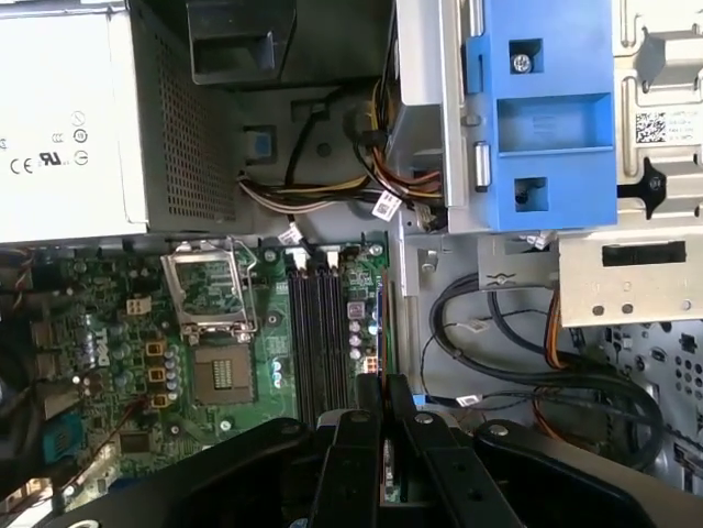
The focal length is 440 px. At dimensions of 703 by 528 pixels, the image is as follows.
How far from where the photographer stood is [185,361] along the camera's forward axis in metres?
0.301

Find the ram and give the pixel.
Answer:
[381,331]

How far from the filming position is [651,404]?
0.794ft

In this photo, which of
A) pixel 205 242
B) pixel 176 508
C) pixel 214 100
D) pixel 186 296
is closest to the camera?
pixel 176 508

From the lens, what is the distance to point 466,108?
0.477 ft

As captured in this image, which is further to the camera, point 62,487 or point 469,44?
point 62,487

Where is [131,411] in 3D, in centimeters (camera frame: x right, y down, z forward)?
(-15.6, 10.0, 30.3)

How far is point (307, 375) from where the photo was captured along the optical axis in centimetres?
29.6

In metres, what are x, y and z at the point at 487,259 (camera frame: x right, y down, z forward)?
(0.078, -0.006, 0.251)

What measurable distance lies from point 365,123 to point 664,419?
257 millimetres

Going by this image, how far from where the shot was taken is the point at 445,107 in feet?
0.466

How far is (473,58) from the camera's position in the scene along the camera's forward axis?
0.142 m

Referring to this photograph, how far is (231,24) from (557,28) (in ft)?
0.351

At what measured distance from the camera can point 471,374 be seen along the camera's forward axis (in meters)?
0.310

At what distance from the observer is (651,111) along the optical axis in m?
0.145

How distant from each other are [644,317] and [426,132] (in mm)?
110

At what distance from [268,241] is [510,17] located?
0.210 metres

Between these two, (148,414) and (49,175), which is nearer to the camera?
(49,175)
